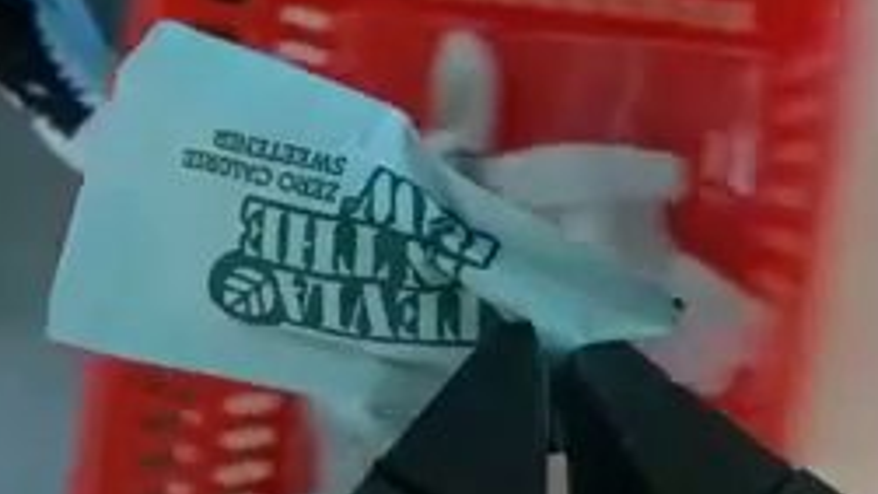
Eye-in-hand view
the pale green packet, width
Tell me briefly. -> About 2.8 centimetres across.
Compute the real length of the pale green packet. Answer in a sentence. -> It's 6.0 centimetres long.
